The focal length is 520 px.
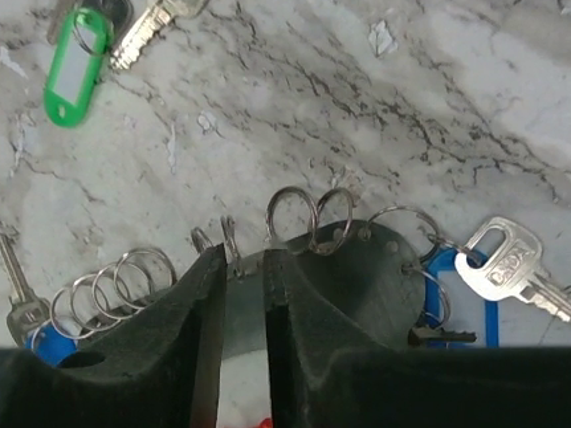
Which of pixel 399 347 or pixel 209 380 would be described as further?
pixel 399 347

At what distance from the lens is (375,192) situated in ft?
0.579

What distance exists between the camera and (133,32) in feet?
0.639

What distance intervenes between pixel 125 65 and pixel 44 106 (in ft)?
0.140

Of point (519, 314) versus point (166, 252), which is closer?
point (519, 314)

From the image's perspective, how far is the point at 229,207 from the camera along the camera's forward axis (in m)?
0.194

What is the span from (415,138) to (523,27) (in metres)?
0.046

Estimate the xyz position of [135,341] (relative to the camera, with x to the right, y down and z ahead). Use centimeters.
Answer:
(-2.3, 2.0, 8.1)

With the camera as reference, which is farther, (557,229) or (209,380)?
(557,229)

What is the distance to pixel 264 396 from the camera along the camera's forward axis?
0.200 m

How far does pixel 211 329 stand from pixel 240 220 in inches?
3.71

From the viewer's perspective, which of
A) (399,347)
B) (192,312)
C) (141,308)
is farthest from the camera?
(141,308)

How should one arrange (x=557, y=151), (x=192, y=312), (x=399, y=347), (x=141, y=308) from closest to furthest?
1. (x=192, y=312)
2. (x=557, y=151)
3. (x=399, y=347)
4. (x=141, y=308)

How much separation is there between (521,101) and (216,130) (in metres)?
0.102

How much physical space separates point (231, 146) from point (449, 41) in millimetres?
82

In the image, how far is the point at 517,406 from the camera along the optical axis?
0.033 meters

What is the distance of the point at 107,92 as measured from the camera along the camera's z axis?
7.99 inches

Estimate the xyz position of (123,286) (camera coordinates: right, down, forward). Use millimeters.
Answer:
(-66, 30, 213)

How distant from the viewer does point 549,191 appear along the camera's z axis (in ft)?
0.526

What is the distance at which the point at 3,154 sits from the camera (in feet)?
0.735

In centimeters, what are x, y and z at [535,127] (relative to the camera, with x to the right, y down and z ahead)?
(7.6, -2.6, 15.9)

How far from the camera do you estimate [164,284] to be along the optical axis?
207mm

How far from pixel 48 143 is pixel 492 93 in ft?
0.568
